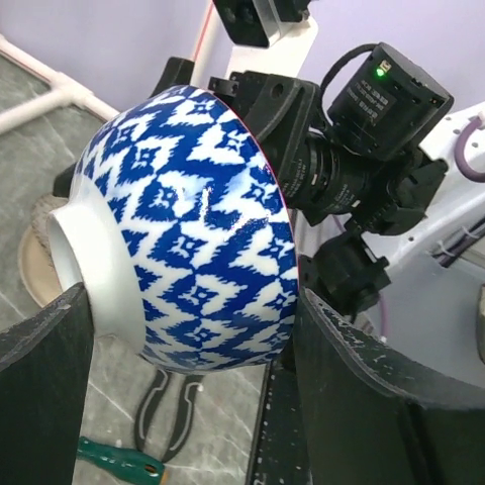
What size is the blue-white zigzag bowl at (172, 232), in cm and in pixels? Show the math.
True size ~ 9.3 cm
Edges: (122, 113), (221, 369)
Size in pixels = sqrt((221 - 122)**2 + (369 - 113)**2) = 274 px
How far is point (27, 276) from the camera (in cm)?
48.6
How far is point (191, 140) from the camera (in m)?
0.130
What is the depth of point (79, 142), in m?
0.671
